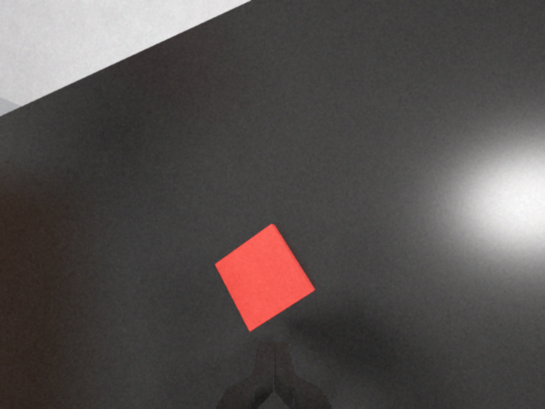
pointing line of jaws within 1 inch of the surface at x=363, y=311
Write 1 for yes and 0 for no. 0
Before grasping the surface at x=518, y=145, should you move the gripper right? Write 1 for yes and 0 for no. 1
How far is the surface at x=447, y=217 laterally from where the fingertips are? right: 3.8 inches
In this wrist-cam shot, should you move up or down to point straight at the tile? up
Would the hand remain short of the tile following a 0.8 inches forward move along its axis? Write 1 for yes and 0 for no. 1
